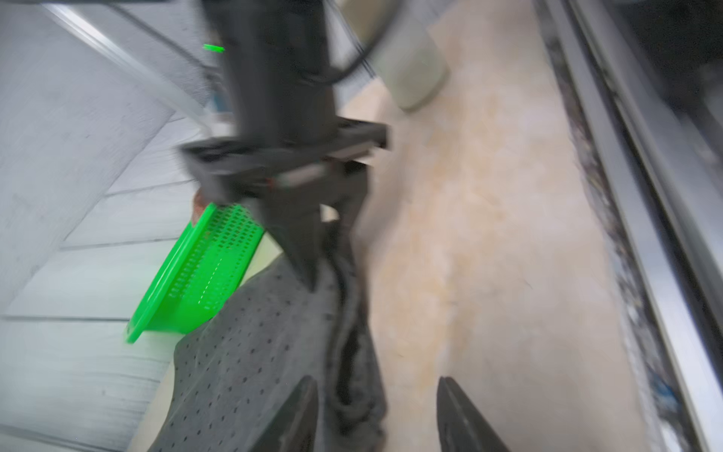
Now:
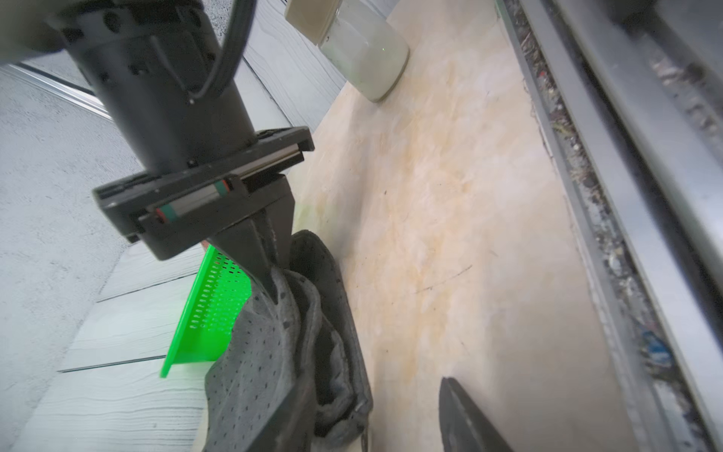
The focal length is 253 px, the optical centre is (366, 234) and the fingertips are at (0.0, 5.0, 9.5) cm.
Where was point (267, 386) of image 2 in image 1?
[261, 371]
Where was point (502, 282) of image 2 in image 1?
[533, 310]
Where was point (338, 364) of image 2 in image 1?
[361, 368]
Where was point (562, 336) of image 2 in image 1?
[592, 370]
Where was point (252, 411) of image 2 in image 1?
[238, 394]
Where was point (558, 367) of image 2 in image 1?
[586, 397]
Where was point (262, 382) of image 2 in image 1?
[254, 365]
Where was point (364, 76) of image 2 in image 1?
[401, 84]
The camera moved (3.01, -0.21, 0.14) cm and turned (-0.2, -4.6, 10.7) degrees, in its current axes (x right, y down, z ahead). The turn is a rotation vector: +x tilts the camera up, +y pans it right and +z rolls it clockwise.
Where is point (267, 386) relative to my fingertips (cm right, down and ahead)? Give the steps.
In image 1: (261, 371)
Lens distortion: small
Corrected for the turn = (261, 371) rotated by (0.2, 4.6, -10.7) degrees = (310, 381)
Shift in x = 310 - 267 = 43 px
Pixels from centre = 310 - 366 = -56 px
Depth = (focal length · move right - pixels from centre · move ahead) / shift = (253 · 3.01 - (-56) · 0.14) / 43 = (761.53 - (-7.84)) / 43 = 769.37 / 43 = 17.9 cm
Right of the camera ≈ -7.1 cm
Down from the camera ≈ 10.0 cm
From the fingertips = (right, down, depth) - fingertips = (-7.1, 10.0, 17.9) - (0.0, 5.0, 9.5) = (-7.1, 5.0, 8.4) cm
Between the fingers? no
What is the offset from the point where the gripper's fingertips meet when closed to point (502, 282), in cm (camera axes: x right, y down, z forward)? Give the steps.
In image 1: (533, 310)
Lens distortion: small
Corrected for the turn = (533, 310) rotated by (0.2, 4.6, -10.7) degrees = (576, 277)
Shift in x = 576 - 502 = 74 px
Pixels from centre = 576 - 366 = 210 px
Depth = (focal length · move right - pixels from centre · move ahead) / shift = (253 · 3.01 - 210 · 0.14) / 74 = (761.53 - 29.4) / 74 = 732.13 / 74 = 9.9 cm
Right of the camera ≈ 5.3 cm
Down from the camera ≈ 1.7 cm
From the fingertips = (right, down, depth) - fingertips = (5.3, 1.7, 9.9) - (0.0, 5.0, 9.5) = (5.3, -3.3, 0.4) cm
Between the fingers? no
